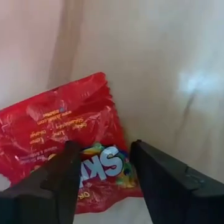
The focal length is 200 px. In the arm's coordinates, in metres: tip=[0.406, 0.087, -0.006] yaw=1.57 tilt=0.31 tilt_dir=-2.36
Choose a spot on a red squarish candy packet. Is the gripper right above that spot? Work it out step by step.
Red squarish candy packet: pixel (53, 133)
Spot straight below the gripper: (109, 148)
Offset right in the image: about -0.027 m
Offset up in the image: about 0.010 m
Image right, in the arm's axes = (cos(yaw), sin(yaw)) = (cos(1.57), sin(1.57)) = (0.001, 1.000)
Image up, in the arm's axes = (-sin(yaw), cos(yaw)) = (-1.000, 0.001)
Move = offset right * image right + offset up * image up = -0.027 * (0.001, 1.000) + 0.010 * (-1.000, 0.001) = (-0.010, -0.027) m
Goal = tip + move = (0.406, 0.087) + (-0.010, -0.027) = (0.396, 0.060) m
Length of the move = sqrt((-0.010)^2 + (-0.027)^2) = 0.029 m
Lined up (within 0.02 m)? 0.029 >= 0.02, so no
